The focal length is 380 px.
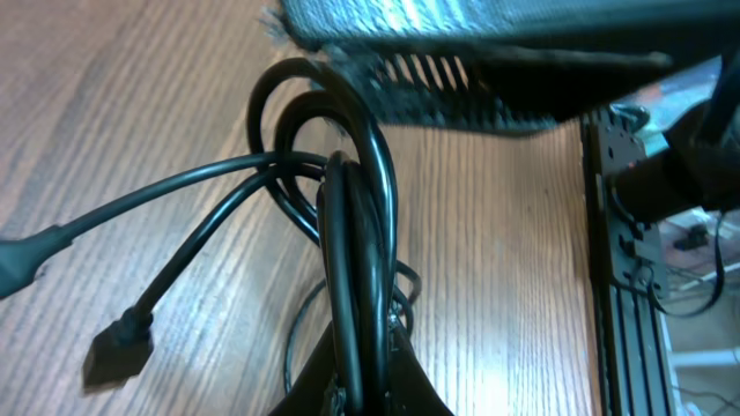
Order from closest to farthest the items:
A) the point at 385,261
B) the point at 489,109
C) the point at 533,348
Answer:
the point at 385,261, the point at 489,109, the point at 533,348

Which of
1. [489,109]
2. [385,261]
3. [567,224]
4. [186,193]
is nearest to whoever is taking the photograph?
[385,261]

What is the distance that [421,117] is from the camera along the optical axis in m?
0.121

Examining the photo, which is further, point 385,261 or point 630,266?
point 630,266

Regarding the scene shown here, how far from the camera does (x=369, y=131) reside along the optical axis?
3.49 inches

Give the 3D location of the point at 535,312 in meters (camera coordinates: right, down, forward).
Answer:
(0.149, 0.094, 0.338)

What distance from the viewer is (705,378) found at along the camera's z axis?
138.9 cm

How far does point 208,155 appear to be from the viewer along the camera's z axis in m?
0.297

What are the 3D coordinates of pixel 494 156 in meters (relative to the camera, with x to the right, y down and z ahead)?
(0.131, -0.055, 0.398)

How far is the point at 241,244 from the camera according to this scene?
278mm

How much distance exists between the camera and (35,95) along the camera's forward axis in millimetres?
273

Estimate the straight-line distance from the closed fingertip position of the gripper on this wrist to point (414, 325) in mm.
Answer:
212

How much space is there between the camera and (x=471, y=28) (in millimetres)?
63

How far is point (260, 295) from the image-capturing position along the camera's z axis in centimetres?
26.8

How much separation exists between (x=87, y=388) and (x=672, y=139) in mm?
461

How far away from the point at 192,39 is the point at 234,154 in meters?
0.122

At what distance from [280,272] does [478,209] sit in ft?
0.642

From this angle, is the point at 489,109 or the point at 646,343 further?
the point at 646,343

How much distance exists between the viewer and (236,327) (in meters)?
0.254

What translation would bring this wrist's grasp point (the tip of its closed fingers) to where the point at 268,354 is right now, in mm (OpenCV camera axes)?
(-69, 65, 159)

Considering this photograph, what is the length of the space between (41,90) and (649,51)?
0.365 metres

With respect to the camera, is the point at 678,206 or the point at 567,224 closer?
the point at 678,206

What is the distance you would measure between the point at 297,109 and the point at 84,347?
218 mm

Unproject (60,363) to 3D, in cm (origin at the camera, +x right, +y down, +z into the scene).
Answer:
(-18.1, 9.0, 21.7)

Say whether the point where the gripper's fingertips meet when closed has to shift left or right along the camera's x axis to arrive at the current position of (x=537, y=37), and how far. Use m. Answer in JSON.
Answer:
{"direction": "right", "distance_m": 0.029}

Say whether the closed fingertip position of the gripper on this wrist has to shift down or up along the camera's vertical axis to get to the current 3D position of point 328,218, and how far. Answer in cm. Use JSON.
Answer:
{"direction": "up", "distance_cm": 3.1}
